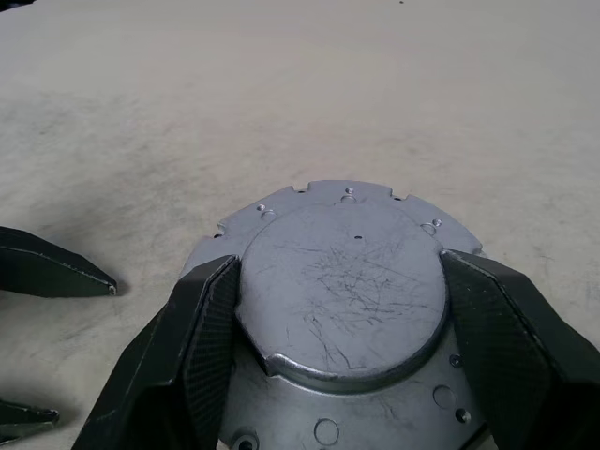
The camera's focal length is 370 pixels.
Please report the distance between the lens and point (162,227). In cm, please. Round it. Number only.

17

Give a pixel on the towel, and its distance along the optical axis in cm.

No towel in this image.

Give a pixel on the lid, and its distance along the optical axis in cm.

(343,281), 10cm

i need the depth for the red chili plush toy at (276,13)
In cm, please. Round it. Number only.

Not visible.

